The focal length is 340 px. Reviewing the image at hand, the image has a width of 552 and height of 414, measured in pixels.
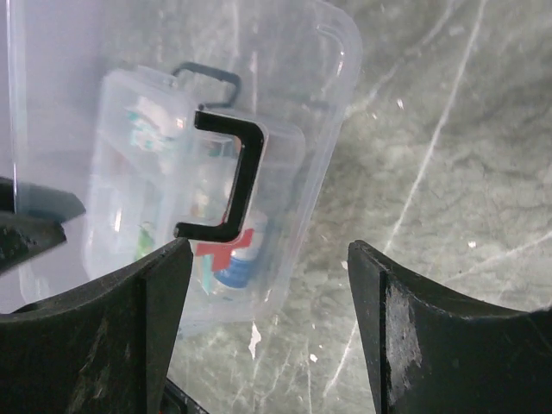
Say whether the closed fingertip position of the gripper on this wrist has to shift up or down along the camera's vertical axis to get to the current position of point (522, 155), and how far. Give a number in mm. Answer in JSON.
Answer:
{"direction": "up", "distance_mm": 45}

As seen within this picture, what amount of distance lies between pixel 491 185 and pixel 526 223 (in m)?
0.03

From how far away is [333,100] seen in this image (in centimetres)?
28.5

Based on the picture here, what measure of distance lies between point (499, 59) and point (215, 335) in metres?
0.39

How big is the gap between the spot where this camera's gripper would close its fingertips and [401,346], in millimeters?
74

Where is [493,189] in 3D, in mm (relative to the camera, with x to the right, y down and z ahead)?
(126, -9, 201)

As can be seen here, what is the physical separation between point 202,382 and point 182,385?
0.06m

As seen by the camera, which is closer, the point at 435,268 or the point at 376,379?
the point at 376,379

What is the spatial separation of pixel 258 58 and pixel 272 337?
0.29 meters

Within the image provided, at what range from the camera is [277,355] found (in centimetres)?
33.7

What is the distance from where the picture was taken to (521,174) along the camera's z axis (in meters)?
0.19

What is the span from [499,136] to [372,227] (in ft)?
0.34

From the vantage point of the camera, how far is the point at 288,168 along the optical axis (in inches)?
12.72

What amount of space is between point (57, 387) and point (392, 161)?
0.23m

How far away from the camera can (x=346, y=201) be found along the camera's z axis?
0.28 meters

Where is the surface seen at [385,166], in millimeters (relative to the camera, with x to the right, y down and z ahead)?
(77, -28, 251)

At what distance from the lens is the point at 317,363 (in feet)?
0.98

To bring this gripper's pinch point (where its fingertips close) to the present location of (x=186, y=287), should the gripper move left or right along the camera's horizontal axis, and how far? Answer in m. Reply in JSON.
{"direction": "left", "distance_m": 0.037}

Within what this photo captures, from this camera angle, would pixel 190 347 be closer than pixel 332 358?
No

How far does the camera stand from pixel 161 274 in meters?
0.11

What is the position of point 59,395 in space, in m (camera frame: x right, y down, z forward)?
(-0.043, 0.037, 0.065)

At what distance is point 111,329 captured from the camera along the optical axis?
3.10 inches

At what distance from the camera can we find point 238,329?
382mm

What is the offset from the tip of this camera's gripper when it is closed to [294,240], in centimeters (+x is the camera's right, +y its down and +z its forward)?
(1.4, 1.7, 16.9)

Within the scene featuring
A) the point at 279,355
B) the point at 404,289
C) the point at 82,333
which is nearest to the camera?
the point at 82,333

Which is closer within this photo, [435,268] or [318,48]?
[435,268]

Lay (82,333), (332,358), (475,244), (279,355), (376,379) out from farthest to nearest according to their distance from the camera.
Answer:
(279,355), (332,358), (475,244), (376,379), (82,333)
